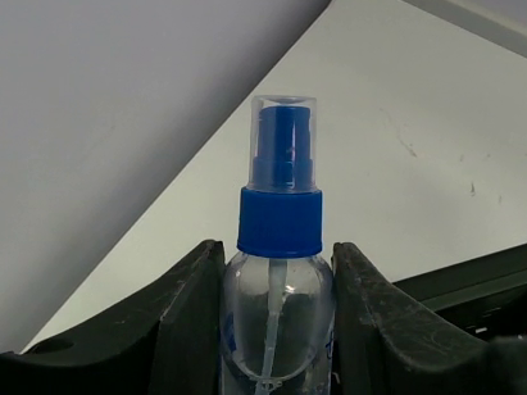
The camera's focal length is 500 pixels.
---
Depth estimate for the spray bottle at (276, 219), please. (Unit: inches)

4.9 in.

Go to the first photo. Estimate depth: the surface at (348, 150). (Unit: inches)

14.4 in.

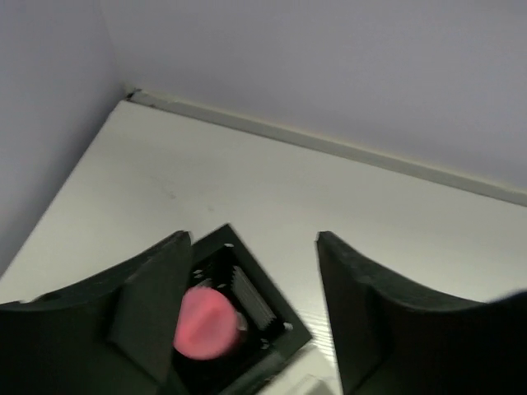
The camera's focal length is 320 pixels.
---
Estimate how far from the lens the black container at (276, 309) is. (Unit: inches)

8.8 in.

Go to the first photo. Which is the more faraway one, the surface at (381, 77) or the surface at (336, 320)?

The surface at (381, 77).

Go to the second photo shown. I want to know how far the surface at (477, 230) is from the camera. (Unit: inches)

17.1 in.

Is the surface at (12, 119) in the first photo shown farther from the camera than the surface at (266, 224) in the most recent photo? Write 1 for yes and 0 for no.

0

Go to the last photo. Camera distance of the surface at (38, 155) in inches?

14.5 in.

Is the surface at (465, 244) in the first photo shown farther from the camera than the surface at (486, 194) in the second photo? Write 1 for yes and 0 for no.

0

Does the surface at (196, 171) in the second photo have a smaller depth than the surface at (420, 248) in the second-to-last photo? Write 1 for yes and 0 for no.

0

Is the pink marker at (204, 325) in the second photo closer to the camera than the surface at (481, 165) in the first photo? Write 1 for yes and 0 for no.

1

